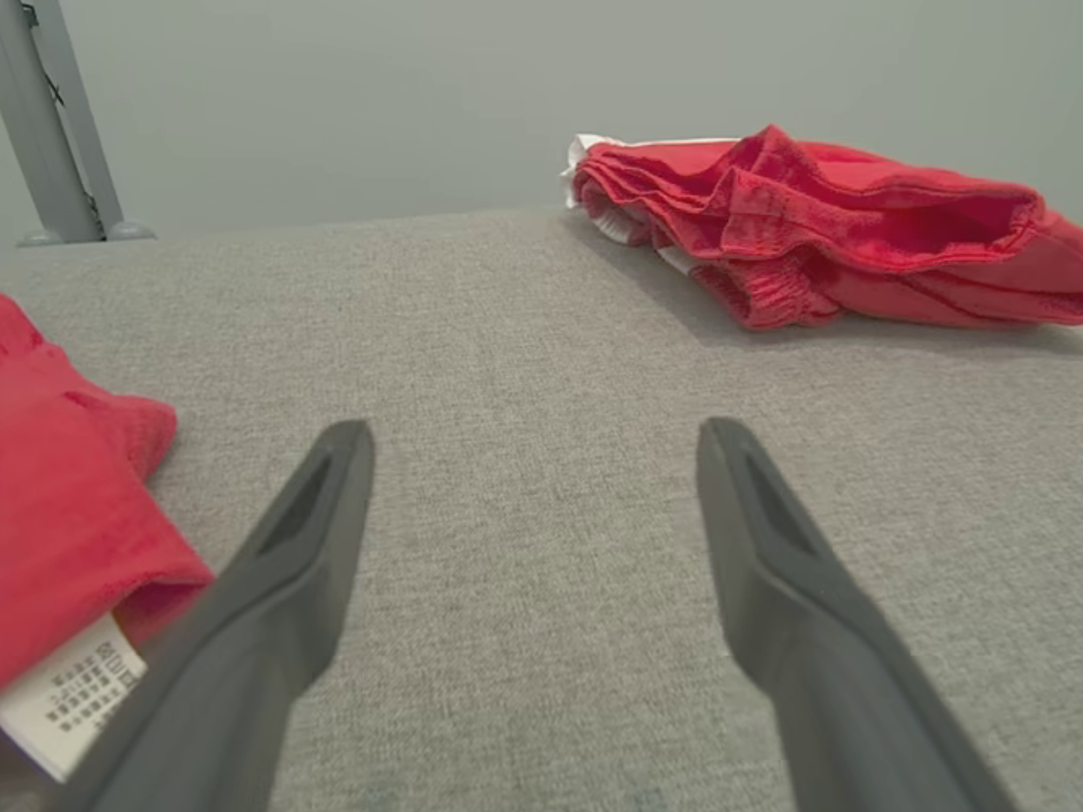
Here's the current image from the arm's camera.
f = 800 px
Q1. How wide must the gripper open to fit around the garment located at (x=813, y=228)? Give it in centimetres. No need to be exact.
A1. Maybe 5 centimetres.

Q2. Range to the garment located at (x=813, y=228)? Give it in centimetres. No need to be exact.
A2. Roughly 24 centimetres.

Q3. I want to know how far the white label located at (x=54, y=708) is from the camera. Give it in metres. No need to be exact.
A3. 0.13 metres.

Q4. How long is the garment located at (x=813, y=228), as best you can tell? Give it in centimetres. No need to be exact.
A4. close to 17 centimetres

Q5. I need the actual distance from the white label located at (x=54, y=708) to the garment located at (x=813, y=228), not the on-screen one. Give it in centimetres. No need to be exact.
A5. Roughly 22 centimetres in a straight line.

